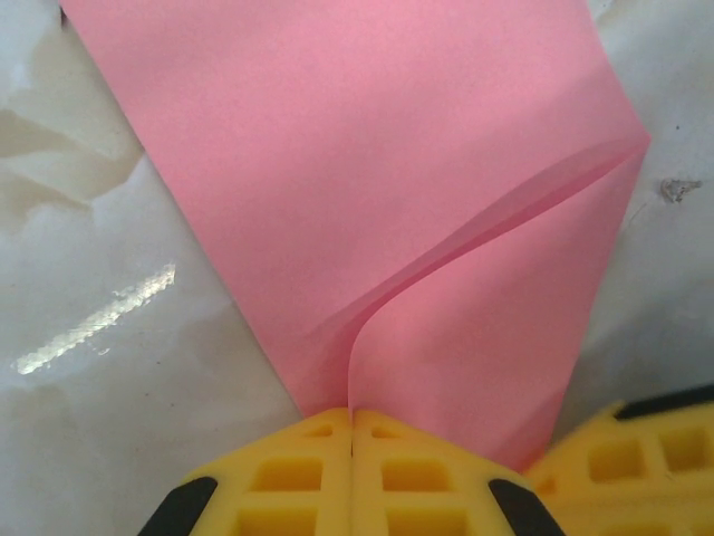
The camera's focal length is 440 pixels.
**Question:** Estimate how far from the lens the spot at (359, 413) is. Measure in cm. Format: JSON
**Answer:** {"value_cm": 8.8}

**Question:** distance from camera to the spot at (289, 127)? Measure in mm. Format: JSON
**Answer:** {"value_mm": 83}

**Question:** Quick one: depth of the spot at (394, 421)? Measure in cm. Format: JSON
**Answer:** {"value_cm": 8.4}

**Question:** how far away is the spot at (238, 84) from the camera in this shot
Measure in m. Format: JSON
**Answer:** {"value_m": 0.080}

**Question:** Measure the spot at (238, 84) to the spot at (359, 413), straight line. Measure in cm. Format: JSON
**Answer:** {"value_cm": 6.7}

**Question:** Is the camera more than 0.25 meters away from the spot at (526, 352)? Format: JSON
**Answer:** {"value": false}

